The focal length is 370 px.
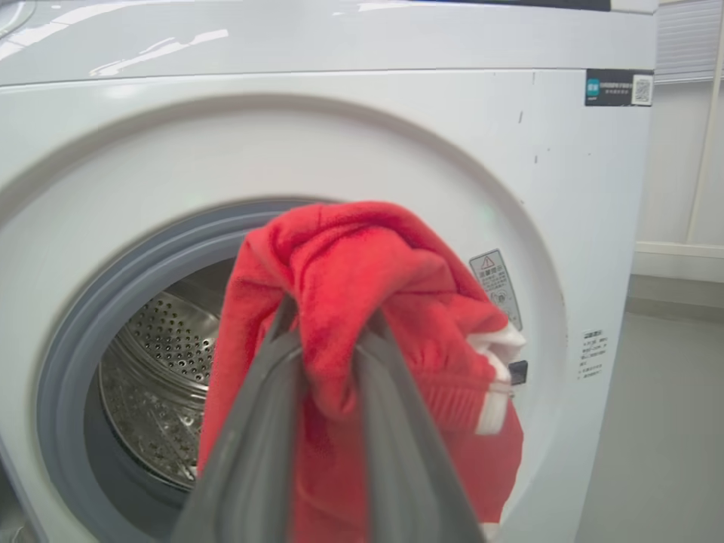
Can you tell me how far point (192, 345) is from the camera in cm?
63.5

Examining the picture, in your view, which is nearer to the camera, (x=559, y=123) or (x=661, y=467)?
(x=559, y=123)

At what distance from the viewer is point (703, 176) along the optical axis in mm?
1566

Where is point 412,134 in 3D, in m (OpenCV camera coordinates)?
(0.032, -0.088, 0.239)

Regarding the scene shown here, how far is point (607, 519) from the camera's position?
0.705 metres

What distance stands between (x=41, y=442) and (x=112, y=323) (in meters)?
0.104

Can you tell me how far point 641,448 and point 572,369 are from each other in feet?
2.446

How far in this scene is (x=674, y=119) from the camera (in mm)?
1552

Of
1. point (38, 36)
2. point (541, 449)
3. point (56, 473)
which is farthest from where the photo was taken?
point (541, 449)

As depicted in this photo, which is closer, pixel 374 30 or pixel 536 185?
pixel 374 30

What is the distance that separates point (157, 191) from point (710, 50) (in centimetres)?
210.0

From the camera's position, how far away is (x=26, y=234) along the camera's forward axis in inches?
7.89

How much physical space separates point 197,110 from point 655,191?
199.1 centimetres

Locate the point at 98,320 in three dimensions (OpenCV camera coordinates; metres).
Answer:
(-0.168, 0.032, 0.225)

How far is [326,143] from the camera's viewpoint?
23.3cm

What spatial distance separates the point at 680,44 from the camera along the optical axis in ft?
4.789

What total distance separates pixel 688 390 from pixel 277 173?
1272mm

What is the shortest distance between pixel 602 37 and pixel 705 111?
1820 millimetres

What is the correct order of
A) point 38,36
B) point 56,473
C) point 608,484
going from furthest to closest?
point 608,484 → point 56,473 → point 38,36

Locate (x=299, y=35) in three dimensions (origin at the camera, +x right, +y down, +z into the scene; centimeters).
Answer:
(-3.5, -13.2, 20.0)

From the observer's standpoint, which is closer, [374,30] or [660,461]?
[374,30]

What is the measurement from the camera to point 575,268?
1.001 feet

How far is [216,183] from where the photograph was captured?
0.734 ft
